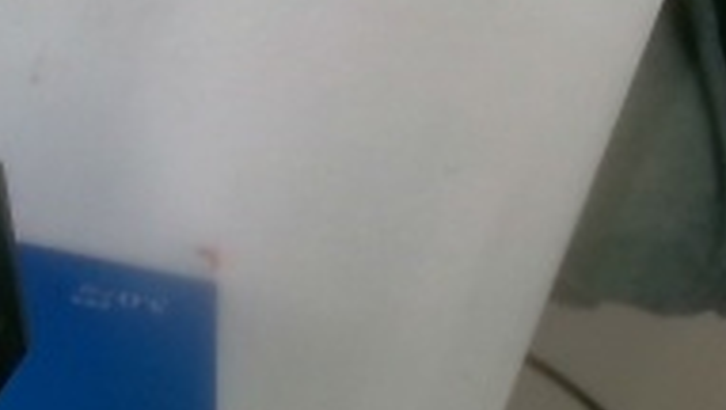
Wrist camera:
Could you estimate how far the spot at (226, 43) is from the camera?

Close to 296 mm.

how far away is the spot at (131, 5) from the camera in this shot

I'd estimate 285 mm.

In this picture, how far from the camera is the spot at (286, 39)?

That's 299 mm.

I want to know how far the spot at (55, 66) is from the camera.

I'd say 288 mm.

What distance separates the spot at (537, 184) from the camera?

Maybe 338 mm.

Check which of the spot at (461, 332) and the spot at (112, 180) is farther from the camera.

The spot at (461, 332) is further.

